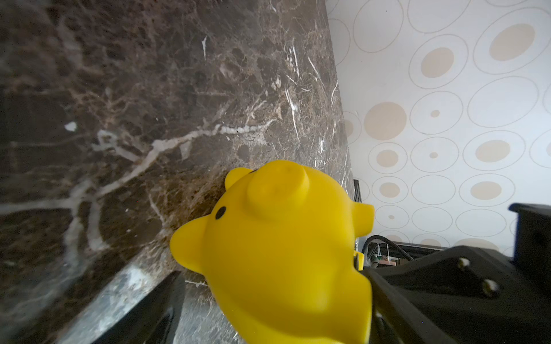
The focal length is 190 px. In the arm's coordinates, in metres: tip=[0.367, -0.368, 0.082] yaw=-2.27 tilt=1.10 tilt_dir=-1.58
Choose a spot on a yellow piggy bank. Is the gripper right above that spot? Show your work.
Yellow piggy bank: at (270, 248)
Going straight down, the gripper lands at: (273, 280)
Error right in the picture: about -0.012 m
Error up in the picture: about 0.017 m
Picture right, in the arm's axes = (cos(yaw), sin(yaw)) = (cos(-2.27), sin(-2.27)) = (-0.644, -0.765)
Picture up, in the arm's axes = (-sin(yaw), cos(yaw)) = (0.765, -0.644)
Move = error right * picture right + error up * picture up = -0.012 * (-0.644, -0.765) + 0.017 * (0.765, -0.644) = (0.021, -0.002) m
Goal = tip + move = (0.367, -0.368) + (0.021, -0.002) = (0.388, -0.370) m
Length of the move = sqrt(0.021^2 + (-0.002)^2) = 0.021 m
Lined up (within 0.02 m)? 0.021 >= 0.02, so no
